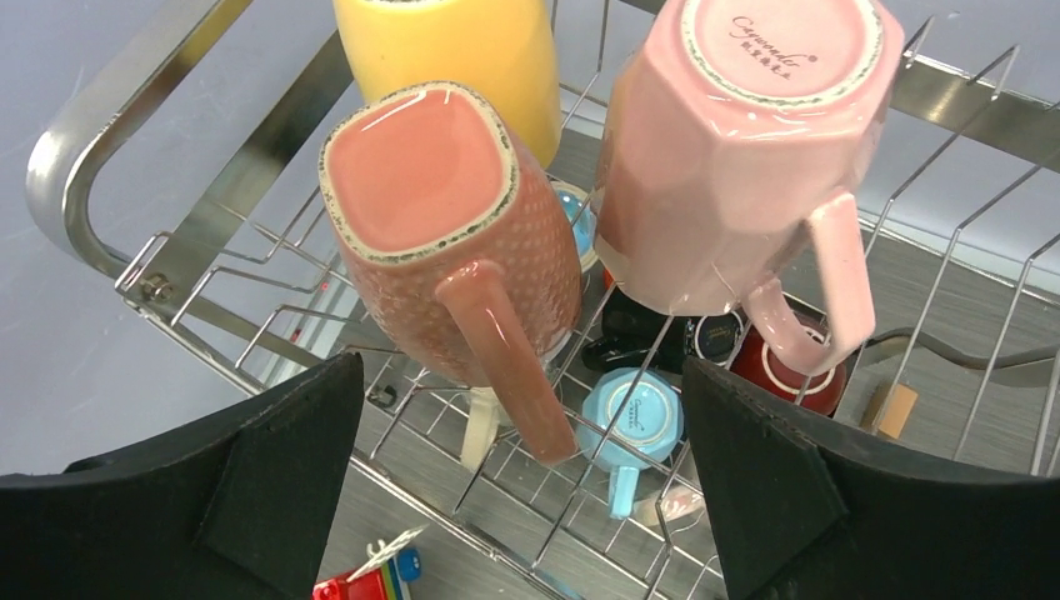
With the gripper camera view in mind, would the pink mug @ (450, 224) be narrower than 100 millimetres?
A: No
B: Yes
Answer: B
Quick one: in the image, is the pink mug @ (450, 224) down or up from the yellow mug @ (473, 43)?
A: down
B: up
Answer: A
